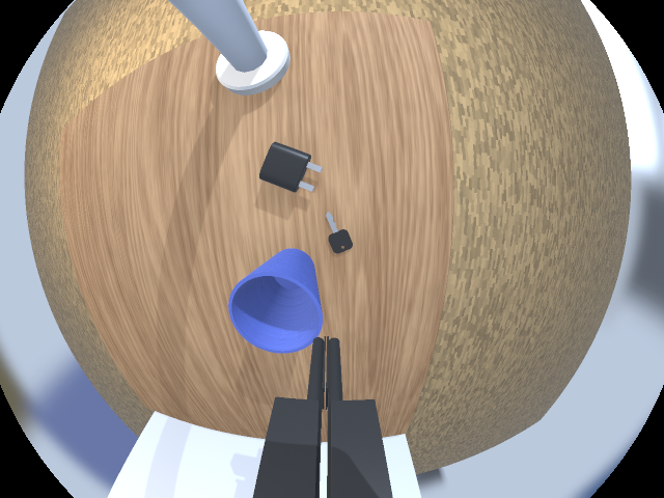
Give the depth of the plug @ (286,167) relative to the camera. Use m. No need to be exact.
About 0.21 metres

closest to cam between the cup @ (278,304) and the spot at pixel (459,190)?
The cup @ (278,304)

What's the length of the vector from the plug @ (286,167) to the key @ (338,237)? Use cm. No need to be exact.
About 10 centimetres

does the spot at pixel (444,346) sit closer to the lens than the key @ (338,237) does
No

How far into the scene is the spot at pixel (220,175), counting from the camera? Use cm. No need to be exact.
About 23 centimetres

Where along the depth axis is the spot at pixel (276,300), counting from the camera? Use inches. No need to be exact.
About 9 inches

